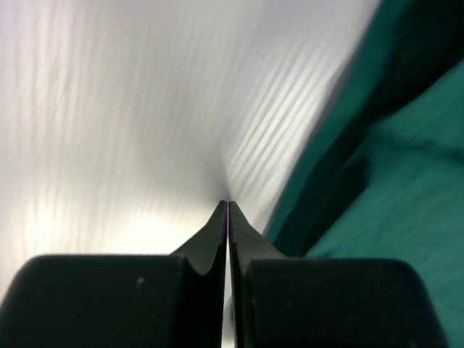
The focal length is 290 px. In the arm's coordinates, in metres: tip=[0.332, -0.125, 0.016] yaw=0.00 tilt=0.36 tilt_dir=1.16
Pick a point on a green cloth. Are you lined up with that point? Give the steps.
Green cloth: pixel (374, 190)
Spot straight below the gripper: (225, 207)
Error right in the image ~ 0.076 m
Error up in the image ~ 0.012 m
Image right, in the arm's axes = (cos(yaw), sin(yaw)) = (cos(0.00), sin(0.00)) = (1.000, 0.000)
Image up, in the arm's axes = (-sin(yaw), cos(yaw)) = (0.000, 1.000)
Move = error right * image right + error up * image up = 0.076 * (1.000, 0.000) + 0.012 * (0.000, 1.000) = (0.076, 0.012) m
Target = tip + move = (0.332, -0.125) + (0.076, 0.012) = (0.408, -0.113) m
Length of the move = sqrt(0.076**2 + 0.012**2) = 0.077 m
Lined up (within 0.02 m)? 0.077 >= 0.02, so no
